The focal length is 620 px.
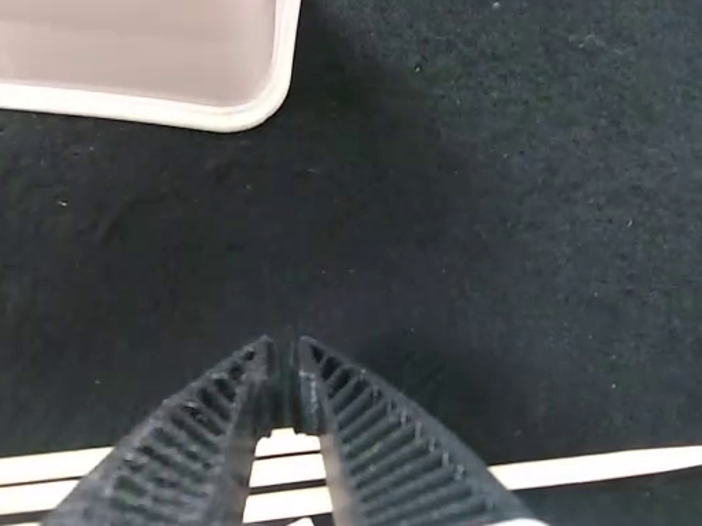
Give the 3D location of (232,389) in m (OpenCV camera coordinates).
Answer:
(-0.021, 0.023, 0.111)

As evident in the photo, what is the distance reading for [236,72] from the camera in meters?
0.157

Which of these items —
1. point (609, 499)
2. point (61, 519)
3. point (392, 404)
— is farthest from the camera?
point (609, 499)

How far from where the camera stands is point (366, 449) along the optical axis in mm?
98

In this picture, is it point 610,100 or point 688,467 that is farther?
point 610,100

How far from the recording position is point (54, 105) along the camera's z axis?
0.560 ft

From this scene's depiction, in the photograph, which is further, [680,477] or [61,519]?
[680,477]

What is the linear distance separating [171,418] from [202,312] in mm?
61

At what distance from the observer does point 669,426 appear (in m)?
0.157

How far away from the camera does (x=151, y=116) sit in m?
0.172

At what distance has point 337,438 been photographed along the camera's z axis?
10.1 centimetres

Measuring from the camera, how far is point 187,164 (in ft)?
0.565

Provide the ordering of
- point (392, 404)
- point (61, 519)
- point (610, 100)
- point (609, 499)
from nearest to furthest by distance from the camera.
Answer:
point (61, 519)
point (392, 404)
point (609, 499)
point (610, 100)

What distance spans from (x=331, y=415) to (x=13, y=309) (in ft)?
0.321

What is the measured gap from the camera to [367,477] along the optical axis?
92 mm

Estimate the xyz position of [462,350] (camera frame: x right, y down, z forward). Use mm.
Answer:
(28, 23, 160)

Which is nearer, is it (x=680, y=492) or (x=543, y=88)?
(x=680, y=492)

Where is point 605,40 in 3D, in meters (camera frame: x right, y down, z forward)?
(0.076, -0.067, 0.193)

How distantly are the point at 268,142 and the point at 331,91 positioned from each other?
24mm

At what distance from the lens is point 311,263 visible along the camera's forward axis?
0.542ft

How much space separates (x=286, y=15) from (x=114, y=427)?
0.403 ft

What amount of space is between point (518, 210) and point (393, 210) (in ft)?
0.113

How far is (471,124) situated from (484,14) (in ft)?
0.126
